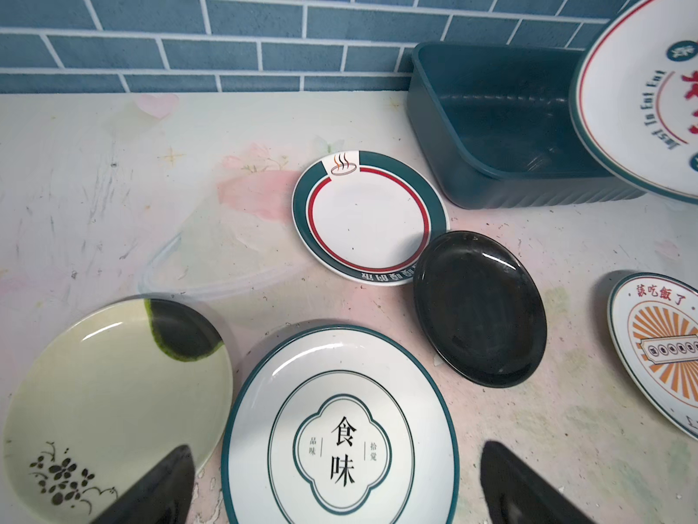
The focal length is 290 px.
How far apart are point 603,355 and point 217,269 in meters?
0.419

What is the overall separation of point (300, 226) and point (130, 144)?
0.235m

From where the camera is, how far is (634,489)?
0.258 m

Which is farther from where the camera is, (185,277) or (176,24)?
(176,24)

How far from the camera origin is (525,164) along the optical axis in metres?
0.457

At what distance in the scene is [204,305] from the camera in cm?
27.2

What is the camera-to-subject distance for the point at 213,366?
23.9 cm

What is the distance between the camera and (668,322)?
359 mm

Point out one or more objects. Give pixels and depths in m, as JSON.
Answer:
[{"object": "teal quatrefoil motif", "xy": [343, 454], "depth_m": 0.229}]

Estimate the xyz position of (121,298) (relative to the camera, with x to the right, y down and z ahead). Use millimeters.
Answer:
(-211, 32, 261)

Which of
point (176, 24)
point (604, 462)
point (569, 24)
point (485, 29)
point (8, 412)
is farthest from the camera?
point (569, 24)

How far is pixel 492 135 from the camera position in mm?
477

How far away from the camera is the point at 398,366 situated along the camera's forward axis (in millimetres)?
265

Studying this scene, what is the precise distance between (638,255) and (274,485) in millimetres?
513

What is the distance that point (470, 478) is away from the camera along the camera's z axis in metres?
0.239

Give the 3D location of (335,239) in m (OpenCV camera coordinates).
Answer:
(-0.017, -0.022, 0.334)

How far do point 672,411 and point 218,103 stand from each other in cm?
62.0

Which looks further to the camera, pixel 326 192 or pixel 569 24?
pixel 569 24
